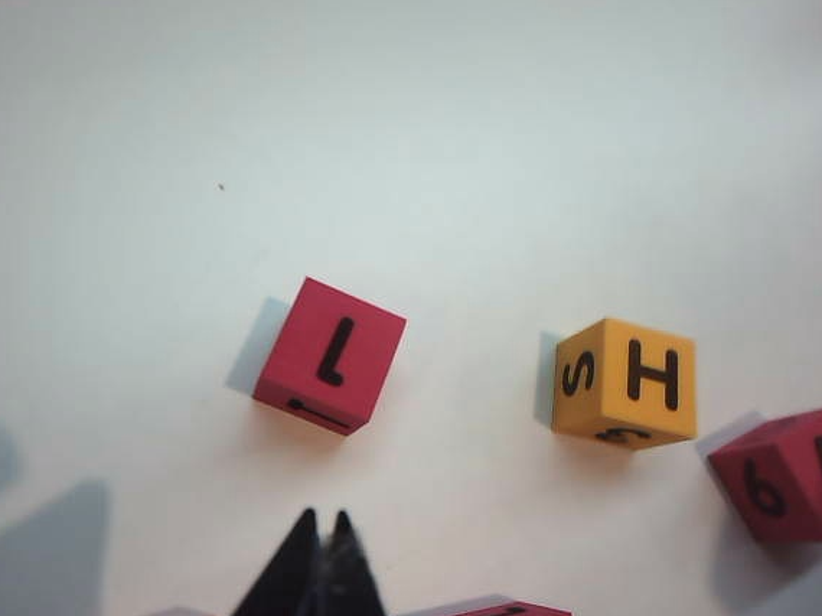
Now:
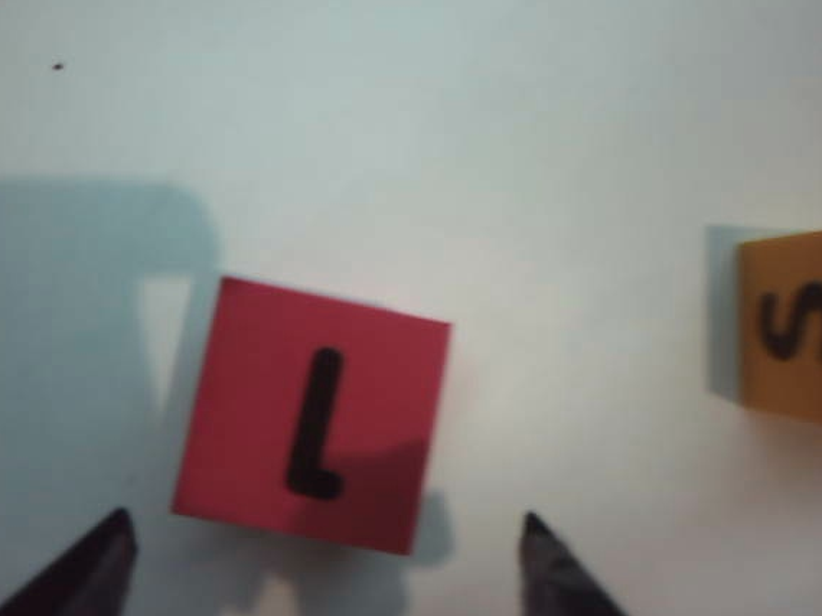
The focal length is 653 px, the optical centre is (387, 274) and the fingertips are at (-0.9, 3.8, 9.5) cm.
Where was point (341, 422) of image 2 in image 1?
[348, 352]
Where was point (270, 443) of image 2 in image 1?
[313, 355]
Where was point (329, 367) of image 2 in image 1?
[347, 327]
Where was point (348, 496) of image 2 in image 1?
[345, 387]
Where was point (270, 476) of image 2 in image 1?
[310, 370]
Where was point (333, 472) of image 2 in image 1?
[340, 374]
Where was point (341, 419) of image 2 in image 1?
[348, 351]
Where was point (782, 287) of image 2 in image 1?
[572, 358]
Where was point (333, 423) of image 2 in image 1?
[344, 352]
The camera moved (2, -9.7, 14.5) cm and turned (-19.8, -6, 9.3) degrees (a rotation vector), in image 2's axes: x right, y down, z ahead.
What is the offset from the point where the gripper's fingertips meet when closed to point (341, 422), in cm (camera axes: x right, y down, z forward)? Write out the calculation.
Match in image 1: (348, 352)
Lens distortion: small
With the camera's turn undone = (348, 352) rotated by (19.8, 6, -9.3) degrees = (411, 124)
Disparity in y = 124 - 422 = -298 px
Pixels from centre = 124 - 274 = -150 px
Depth = (focal length * move down - pixels from centre * move ahead) / disparity = (653 * (-9.7) - (-150) * 14.5) / (-298) = (-6334.1 - (-2175)) / (-298) = -4159.1 / (-298) = 14.0 cm
Right of the camera = (x - centre x) * depth / focal length = (341 - 387) * 14.0 / 653 = -1.0 cm
Down from the camera = (y - centre y) * depth / focal length = (422 - 274) * 14.0 / 653 = 3.2 cm
Offset = (right, down, depth) - fingertips = (-1.0, 3.2, 14.0) - (-0.9, 3.8, 9.5) = (-0.1, -0.6, 4.5) cm
If I closed now, would that point be between the fingertips? no
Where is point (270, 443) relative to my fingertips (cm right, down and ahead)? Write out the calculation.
Match in image 1: (313, 355)
Lens distortion: small
With the camera's turn undone = (313, 355) rotated by (19.8, 6, -9.3) degrees = (377, 133)
Disparity in y = 133 - 443 = -310 px
Pixels from centre = 133 - 274 = -141 px
Depth = (focal length * move down - pixels from centre * move ahead) / disparity = (653 * (-9.7) - (-141) * 14.5) / (-310) = (-6334.1 - (-2044.5)) / (-310) = -4289.6 / (-310) = 13.8 cm
Right of the camera = (x - centre x) * depth / focal length = (270 - 387) * 13.8 / 653 = -2.5 cm
Down from the camera = (y - centre y) * depth / focal length = (443 - 274) * 13.8 / 653 = 3.6 cm
Offset = (right, down, depth) - fingertips = (-2.5, 3.6, 13.8) - (-0.9, 3.8, 9.5) = (-1.6, -0.2, 4.3) cm
If I closed now, would that point be between the fingertips? no
